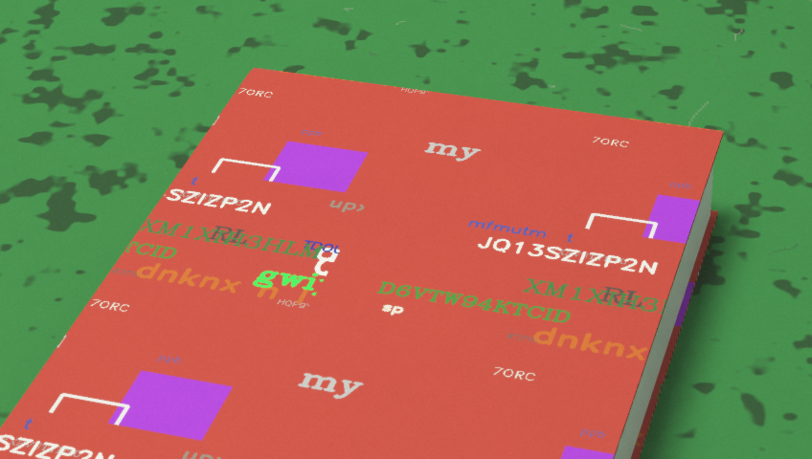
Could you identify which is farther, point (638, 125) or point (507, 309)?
point (638, 125)

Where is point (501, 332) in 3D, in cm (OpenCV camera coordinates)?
(2.0, 2.1, 43.5)

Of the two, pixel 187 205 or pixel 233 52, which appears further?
pixel 233 52

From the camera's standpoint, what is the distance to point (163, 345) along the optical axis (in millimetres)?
435

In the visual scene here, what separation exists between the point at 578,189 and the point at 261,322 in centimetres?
8.3

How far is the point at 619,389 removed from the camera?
419mm

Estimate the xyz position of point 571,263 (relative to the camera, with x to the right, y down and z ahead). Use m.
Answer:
(0.036, 0.007, 0.454)

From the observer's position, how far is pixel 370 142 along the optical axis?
495 millimetres

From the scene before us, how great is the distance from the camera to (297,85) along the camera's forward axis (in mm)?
517

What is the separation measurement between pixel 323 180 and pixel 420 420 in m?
0.088

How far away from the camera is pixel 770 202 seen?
513mm

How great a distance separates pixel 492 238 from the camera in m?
0.462

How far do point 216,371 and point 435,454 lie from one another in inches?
2.03

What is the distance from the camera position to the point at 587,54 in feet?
1.878

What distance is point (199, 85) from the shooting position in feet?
1.854

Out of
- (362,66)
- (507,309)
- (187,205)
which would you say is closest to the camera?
(507,309)

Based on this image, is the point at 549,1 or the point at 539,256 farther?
the point at 549,1

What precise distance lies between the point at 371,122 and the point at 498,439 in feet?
0.388

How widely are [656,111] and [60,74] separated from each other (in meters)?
0.161

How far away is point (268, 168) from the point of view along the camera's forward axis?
1.600 feet

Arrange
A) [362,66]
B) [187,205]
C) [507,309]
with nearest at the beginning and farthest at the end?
[507,309] < [187,205] < [362,66]

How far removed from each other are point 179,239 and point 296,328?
43 mm

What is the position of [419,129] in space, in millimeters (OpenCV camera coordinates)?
(3, -24, 499)
